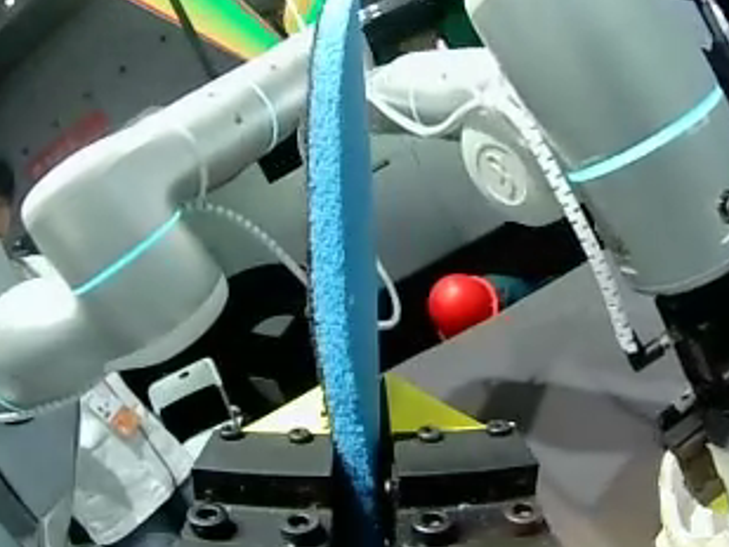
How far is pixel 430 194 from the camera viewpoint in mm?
2567

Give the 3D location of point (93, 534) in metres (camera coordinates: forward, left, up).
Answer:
(0.921, 0.611, -0.627)

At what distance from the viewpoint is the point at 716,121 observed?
17.8 cm

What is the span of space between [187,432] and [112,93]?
202.38 inches

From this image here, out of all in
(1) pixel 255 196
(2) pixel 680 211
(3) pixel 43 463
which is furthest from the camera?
(1) pixel 255 196

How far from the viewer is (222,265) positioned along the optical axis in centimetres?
272.1

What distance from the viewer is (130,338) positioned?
0.378 m

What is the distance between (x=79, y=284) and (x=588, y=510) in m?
0.532

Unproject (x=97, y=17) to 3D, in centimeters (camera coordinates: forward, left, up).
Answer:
(543.9, 366.4, 335.4)

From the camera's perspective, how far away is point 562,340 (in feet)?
2.588

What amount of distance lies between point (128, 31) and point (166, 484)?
20.731 feet

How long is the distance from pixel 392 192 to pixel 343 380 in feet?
8.302

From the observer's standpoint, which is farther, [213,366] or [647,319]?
[213,366]

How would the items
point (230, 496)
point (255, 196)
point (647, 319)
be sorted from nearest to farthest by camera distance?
1. point (230, 496)
2. point (647, 319)
3. point (255, 196)

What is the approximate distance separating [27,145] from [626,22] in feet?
25.140

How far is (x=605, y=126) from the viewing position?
7.48 inches

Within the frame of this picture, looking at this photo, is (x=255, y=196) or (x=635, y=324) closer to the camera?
(x=635, y=324)

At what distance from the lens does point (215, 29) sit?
6117mm

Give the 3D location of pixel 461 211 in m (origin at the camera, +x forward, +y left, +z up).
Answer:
(2.581, -0.509, 0.323)

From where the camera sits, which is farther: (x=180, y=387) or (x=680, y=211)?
(x=180, y=387)

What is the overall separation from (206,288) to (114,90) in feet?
21.640

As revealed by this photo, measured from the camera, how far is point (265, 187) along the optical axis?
2612 millimetres

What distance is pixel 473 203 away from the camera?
8.418ft
